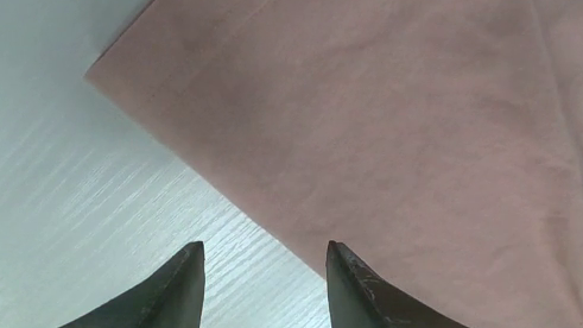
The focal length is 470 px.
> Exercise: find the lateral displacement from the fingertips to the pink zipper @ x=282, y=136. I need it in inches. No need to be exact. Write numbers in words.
Not found.
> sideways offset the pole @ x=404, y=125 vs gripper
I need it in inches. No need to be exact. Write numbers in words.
Not in view.
> Point to the pink cloth.
x=409, y=111
